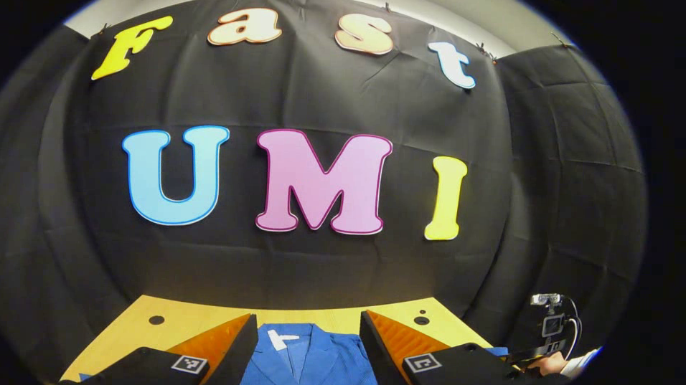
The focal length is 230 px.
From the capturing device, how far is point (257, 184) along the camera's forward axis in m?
0.579

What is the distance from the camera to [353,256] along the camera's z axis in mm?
665

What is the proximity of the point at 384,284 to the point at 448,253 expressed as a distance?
0.273m

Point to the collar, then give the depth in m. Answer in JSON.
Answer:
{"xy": [300, 345], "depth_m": 0.468}

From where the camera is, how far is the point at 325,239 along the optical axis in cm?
64.1

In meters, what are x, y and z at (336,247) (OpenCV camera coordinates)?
(-0.017, 0.182, 0.651)

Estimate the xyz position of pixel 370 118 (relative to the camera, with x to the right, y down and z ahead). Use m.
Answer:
(0.086, -0.245, 0.638)

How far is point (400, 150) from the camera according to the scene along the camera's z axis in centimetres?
66.9

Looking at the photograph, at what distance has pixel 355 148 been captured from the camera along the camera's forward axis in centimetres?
63.1

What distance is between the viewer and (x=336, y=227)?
63.4 cm

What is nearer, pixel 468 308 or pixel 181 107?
pixel 181 107

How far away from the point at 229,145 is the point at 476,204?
85.9 centimetres

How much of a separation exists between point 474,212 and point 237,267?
0.852 meters

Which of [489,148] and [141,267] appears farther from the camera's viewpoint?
[489,148]

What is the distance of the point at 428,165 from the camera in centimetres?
69.7

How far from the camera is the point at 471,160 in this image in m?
0.744

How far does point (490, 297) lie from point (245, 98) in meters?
1.278

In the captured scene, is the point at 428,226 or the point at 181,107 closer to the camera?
the point at 181,107
